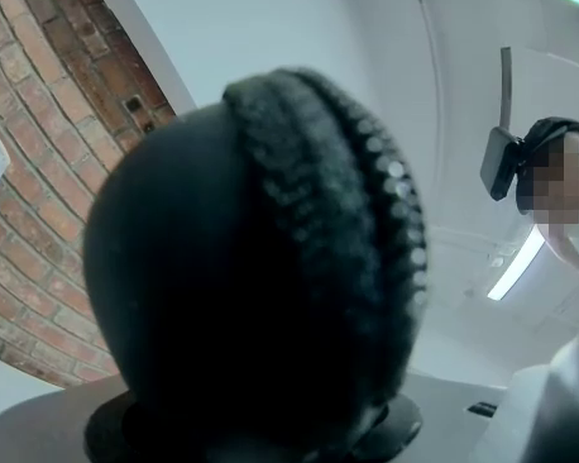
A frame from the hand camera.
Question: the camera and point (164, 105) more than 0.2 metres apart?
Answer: Yes

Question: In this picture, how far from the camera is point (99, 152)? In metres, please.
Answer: About 0.283 metres

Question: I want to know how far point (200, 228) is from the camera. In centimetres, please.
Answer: About 5.6 centimetres

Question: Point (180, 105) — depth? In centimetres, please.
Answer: About 35.0 centimetres

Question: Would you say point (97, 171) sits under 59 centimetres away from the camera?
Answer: Yes

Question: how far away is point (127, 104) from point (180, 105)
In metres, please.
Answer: About 0.131 metres

